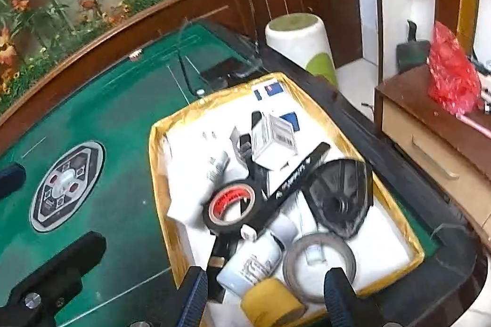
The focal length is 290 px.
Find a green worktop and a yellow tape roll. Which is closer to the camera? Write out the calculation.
Green worktop: at (103, 203), depth ~ 37.0 cm
Yellow tape roll: at (271, 302), depth ~ 20.9 cm
Depths: 20.9 < 37.0
Closer: yellow tape roll
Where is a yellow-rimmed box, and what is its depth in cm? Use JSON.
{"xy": [159, 180], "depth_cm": 29.9}
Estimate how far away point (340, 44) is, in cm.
151.6
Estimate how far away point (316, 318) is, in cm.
19.9
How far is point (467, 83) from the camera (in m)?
0.76
